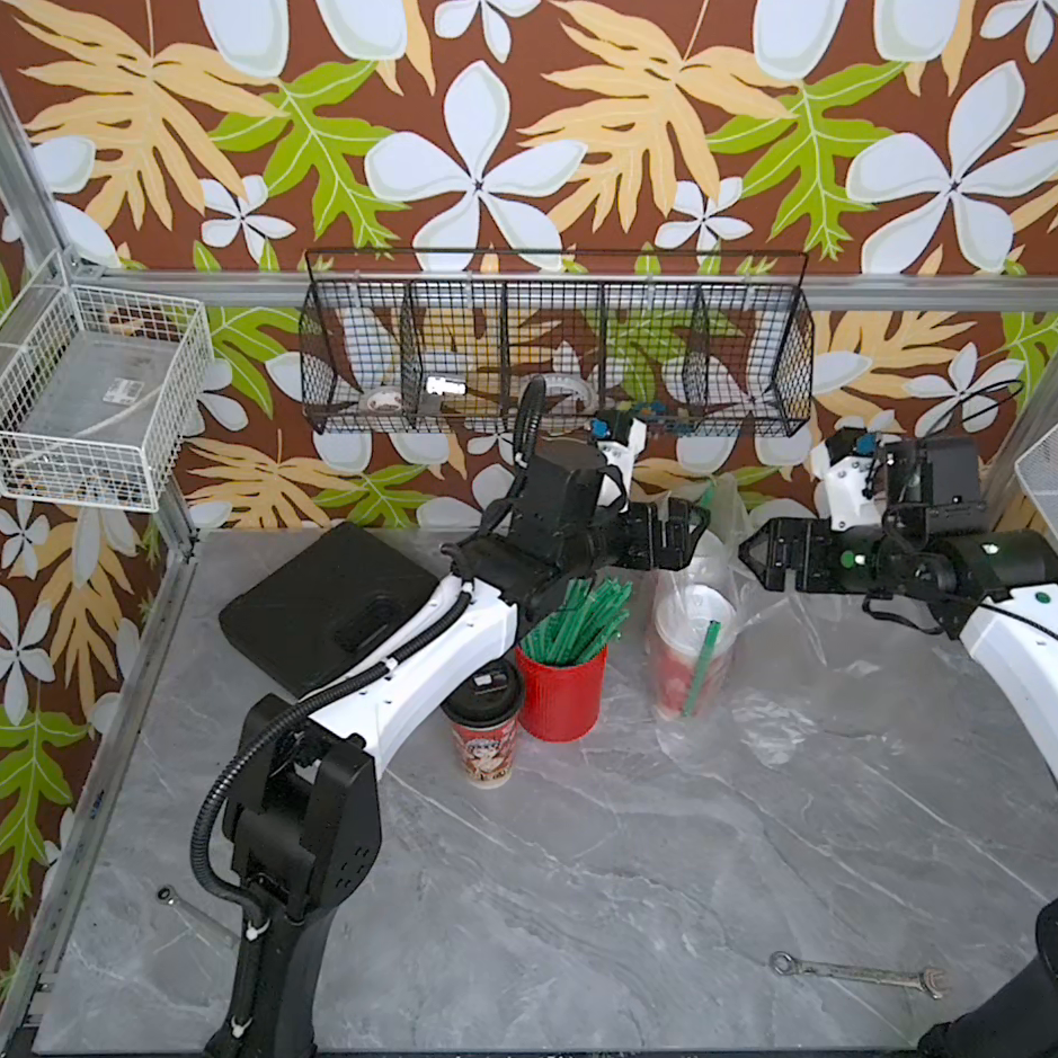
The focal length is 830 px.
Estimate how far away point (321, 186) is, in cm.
87.6
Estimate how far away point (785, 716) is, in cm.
98.2
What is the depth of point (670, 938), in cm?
86.7
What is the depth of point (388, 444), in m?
1.149
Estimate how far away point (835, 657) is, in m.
1.058
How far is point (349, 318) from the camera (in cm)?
96.5
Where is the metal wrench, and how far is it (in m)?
(784, 962), 0.849 m
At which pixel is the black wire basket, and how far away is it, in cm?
(452, 340), 101.1 cm
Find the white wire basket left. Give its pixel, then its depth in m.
(77, 392), 0.880 m
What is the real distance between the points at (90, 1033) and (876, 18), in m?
1.213
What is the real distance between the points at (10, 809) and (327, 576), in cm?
44.3
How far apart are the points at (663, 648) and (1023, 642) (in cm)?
42.3
